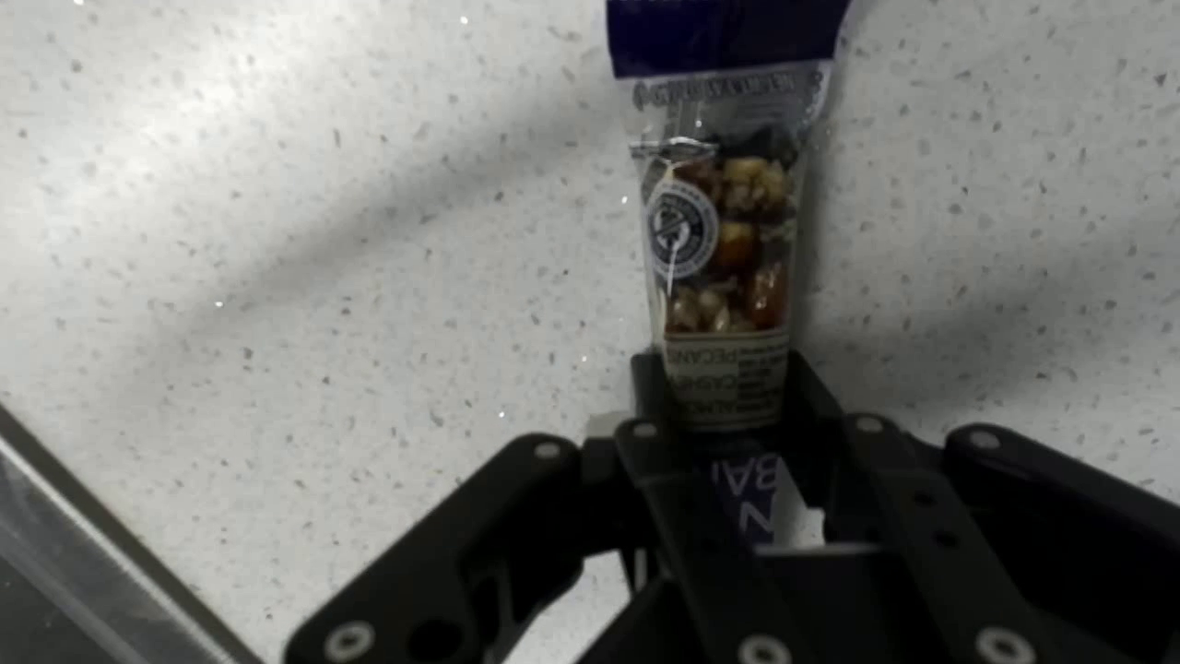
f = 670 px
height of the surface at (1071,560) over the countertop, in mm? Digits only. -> 67
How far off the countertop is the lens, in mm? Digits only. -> 156
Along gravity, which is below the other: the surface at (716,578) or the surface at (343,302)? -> surface at (343,302)
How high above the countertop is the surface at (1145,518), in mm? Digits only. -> 72
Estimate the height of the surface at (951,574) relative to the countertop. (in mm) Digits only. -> 91
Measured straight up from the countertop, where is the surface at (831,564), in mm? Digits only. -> 82
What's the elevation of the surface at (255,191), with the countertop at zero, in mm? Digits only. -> 0
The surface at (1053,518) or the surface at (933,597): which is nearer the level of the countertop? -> surface at (1053,518)
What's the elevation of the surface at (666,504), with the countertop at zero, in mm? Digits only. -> 75
